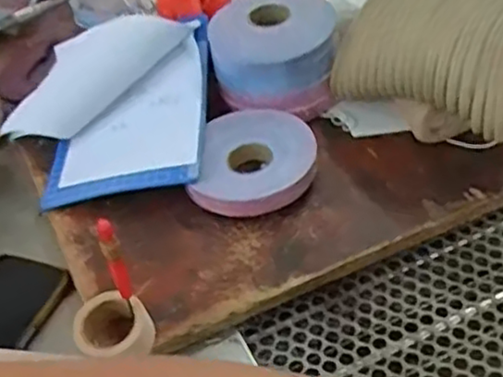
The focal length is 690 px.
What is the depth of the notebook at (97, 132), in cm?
64.9
